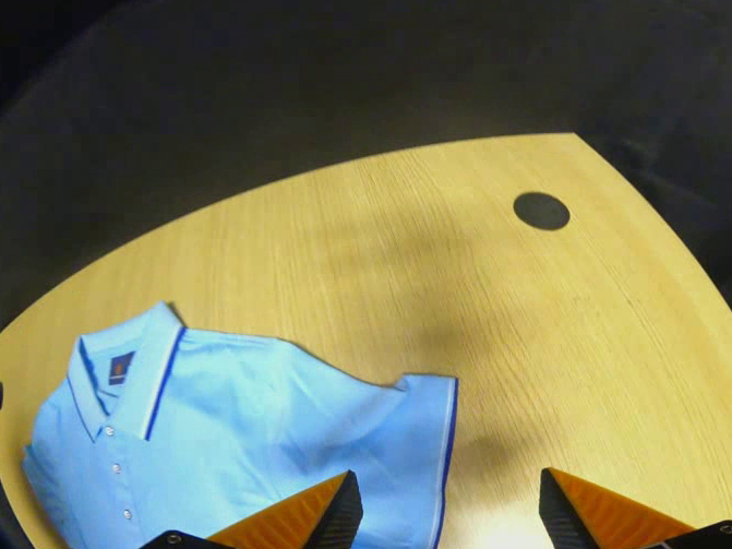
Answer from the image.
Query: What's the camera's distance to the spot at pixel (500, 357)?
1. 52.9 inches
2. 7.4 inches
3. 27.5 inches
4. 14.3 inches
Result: 2. 7.4 inches
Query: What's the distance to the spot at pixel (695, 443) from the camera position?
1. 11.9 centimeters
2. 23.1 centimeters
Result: 1. 11.9 centimeters
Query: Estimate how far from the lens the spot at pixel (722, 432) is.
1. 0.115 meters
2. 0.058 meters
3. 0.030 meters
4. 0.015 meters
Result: 1. 0.115 meters
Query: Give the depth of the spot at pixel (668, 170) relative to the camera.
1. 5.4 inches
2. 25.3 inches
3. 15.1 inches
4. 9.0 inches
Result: 3. 15.1 inches
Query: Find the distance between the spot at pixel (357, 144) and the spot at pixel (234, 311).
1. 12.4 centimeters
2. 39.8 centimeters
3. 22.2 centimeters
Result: 3. 22.2 centimeters
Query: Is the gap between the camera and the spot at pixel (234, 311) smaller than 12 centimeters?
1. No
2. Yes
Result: 1. No
